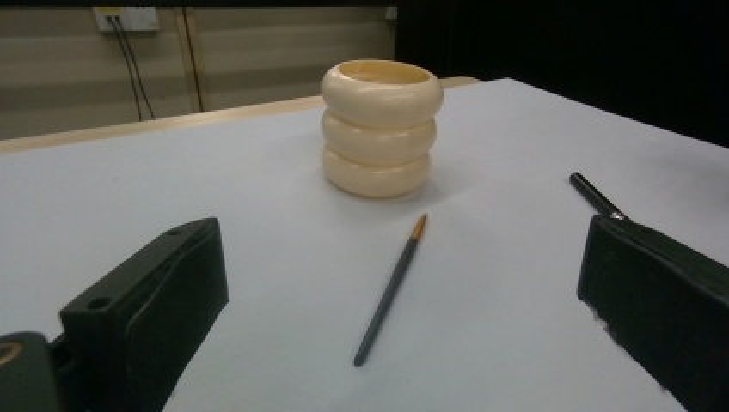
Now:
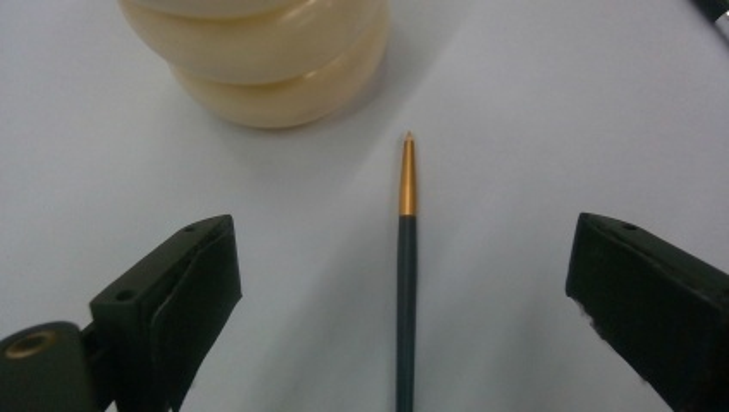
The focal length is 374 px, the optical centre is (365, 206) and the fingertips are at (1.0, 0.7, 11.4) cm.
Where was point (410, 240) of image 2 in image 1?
[410, 252]
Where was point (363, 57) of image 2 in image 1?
[412, 175]
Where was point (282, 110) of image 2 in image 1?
[365, 181]
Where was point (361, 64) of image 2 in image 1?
[410, 178]
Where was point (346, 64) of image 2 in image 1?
[403, 173]
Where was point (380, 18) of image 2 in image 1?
[426, 159]
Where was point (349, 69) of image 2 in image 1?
[404, 177]
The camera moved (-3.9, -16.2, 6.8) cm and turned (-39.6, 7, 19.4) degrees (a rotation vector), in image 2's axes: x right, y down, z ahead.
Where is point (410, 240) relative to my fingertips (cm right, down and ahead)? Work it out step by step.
In image 1: (410, 252)
Lens distortion: small
Without the rotation = (410, 252) rotated by (39.6, -7, -19.4) degrees = (331, -40)
Parallax in y = -40 - 240 = -280 px
Pixels from centre = -40 - 206 = -246 px
Depth = (focal length * move down - pixels from centre * move ahead) / parallax = (374 * (-16.2) - (-246) * 6.8) / (-280) = (-6058.8 - (-1672.8)) / (-280) = -4386 / (-280) = 15.7 cm
Right of the camera = (x - centre x) * depth / focal length = (410 - 365) * 15.7 / 374 = 1.9 cm
Down from the camera = (y - centre y) * depth / focal length = (240 - 206) * 15.7 / 374 = 1.4 cm
Offset = (right, down, depth) - fingertips = (1.9, 1.4, 15.7) - (1.0, 0.7, 11.4) = (0.9, 0.7, 4.3) cm
Between the fingers? no
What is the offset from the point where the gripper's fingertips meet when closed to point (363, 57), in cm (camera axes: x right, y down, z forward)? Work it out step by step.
In image 1: (412, 175)
Lens distortion: small
Without the rotation = (412, 175) rotated by (39.6, -7, -19.4) degrees = (299, -165)
Parallax in y = -165 - 57 = -222 px
Pixels from centre = -165 - 206 = -371 px
Depth = (focal length * move down - pixels from centre * move ahead) / parallax = (374 * (-16.2) - (-371) * 6.8) / (-222) = (-6058.8 - (-2522.8)) / (-222) = -3536 / (-222) = 15.9 cm
Right of the camera = (x - centre x) * depth / focal length = (363 - 365) * 15.9 / 374 = -0.1 cm
Down from the camera = (y - centre y) * depth / focal length = (57 - 206) * 15.9 / 374 = -6.3 cm
Offset = (right, down, depth) - fingertips = (-0.1, -6.3, 15.9) - (1.0, 0.7, 11.4) = (-1.1, -7.0, 4.5) cm
Between the fingers? no
